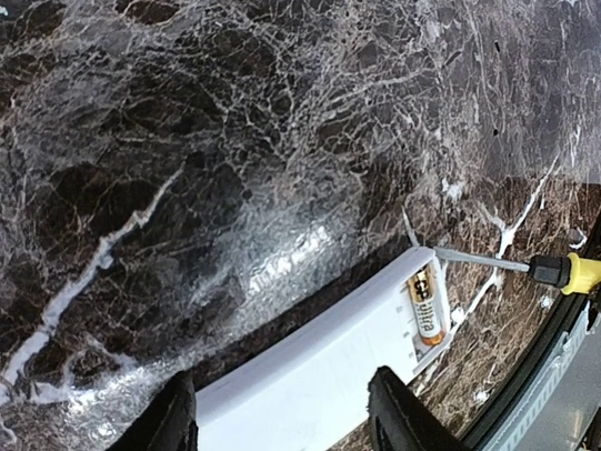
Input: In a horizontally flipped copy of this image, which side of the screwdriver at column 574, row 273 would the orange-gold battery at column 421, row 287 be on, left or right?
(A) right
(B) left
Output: (A) right
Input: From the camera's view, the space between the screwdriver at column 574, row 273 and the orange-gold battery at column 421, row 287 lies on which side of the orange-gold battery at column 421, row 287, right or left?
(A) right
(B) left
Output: (A) right
